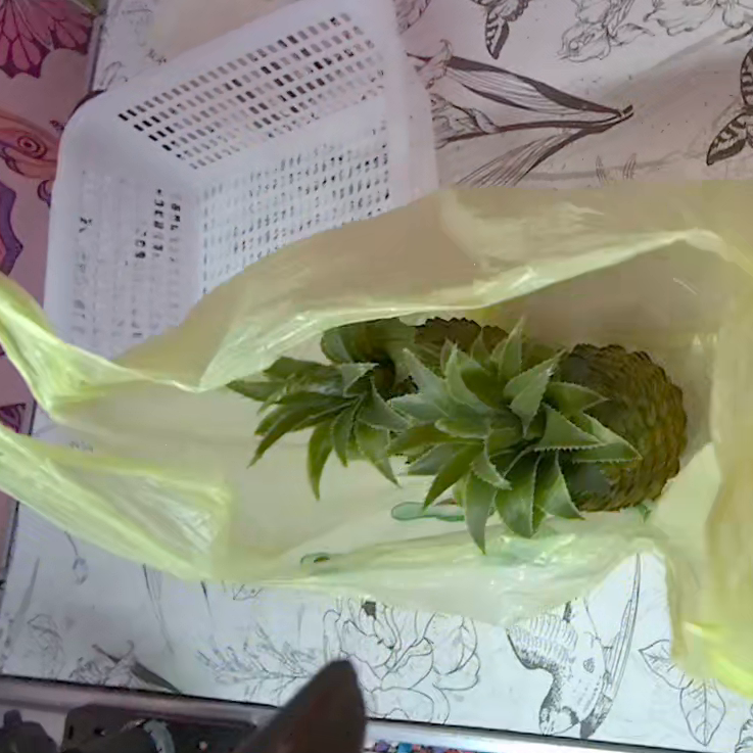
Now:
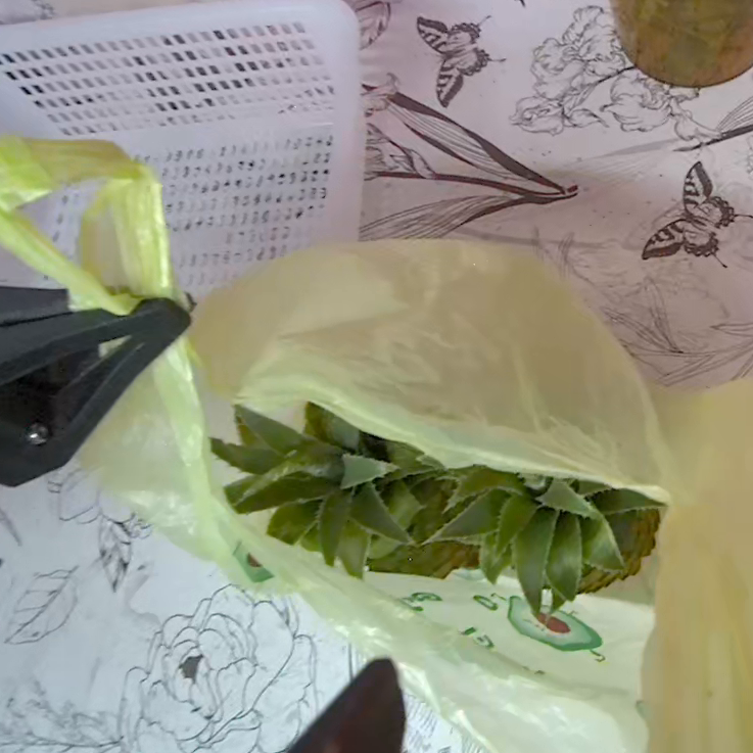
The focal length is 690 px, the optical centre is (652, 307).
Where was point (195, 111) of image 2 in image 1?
[286, 121]
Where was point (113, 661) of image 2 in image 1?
[313, 607]
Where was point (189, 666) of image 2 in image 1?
[368, 607]
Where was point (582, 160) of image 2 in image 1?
[634, 77]
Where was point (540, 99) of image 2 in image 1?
[584, 25]
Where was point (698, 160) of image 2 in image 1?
[751, 46]
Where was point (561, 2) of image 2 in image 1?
out of view
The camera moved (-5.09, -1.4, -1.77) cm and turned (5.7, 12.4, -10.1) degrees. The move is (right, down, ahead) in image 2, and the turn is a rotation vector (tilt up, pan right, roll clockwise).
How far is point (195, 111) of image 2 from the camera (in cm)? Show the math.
Same point in image 1: (286, 121)
Lens distortion: small, but non-square pixels can throw off triangulation
Estimated depth ≈ 58.5 cm
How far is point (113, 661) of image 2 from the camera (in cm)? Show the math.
Same point in image 1: (313, 607)
Lens distortion: small, but non-square pixels can throw off triangulation
Estimated depth ≈ 47.5 cm
